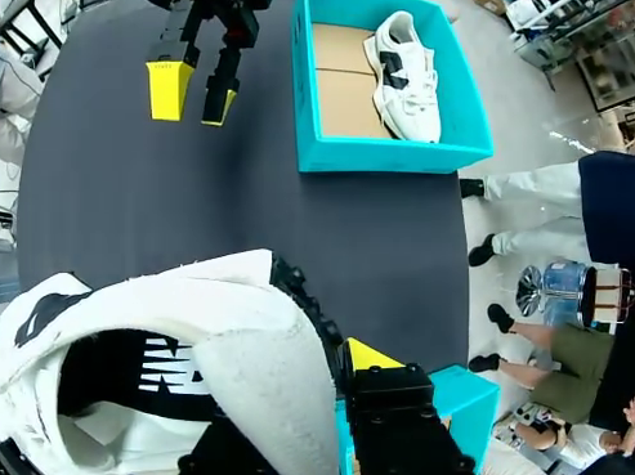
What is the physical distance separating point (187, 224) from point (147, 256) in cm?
8.9

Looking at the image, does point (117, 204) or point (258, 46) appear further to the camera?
point (258, 46)

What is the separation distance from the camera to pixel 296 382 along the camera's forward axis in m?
0.069

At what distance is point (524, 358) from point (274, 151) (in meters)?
2.286

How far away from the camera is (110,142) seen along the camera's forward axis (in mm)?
370

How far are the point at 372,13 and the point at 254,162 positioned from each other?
419 mm

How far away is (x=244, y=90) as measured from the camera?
1.392 ft

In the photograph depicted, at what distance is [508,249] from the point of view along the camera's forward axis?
121.1 centimetres

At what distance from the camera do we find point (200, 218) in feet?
1.317

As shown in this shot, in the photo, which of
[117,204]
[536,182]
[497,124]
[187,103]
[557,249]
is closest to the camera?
[117,204]

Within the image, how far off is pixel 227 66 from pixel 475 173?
166.5cm

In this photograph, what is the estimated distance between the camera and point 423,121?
0.415 meters

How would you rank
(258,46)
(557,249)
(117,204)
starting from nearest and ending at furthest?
(117,204) < (258,46) < (557,249)

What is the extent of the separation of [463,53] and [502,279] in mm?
1582

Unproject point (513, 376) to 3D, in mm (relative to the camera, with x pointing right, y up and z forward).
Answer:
(1163, -834, 1145)

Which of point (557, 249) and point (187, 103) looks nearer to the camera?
point (187, 103)

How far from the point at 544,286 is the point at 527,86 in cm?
186.6

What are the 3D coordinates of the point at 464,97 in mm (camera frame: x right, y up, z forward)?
(265, 259, 394)

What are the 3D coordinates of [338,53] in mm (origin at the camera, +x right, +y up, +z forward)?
(38, 376, 460)

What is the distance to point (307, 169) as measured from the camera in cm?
42.3

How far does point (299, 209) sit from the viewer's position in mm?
433

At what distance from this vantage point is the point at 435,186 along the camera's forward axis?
0.490 metres

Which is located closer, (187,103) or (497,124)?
(187,103)
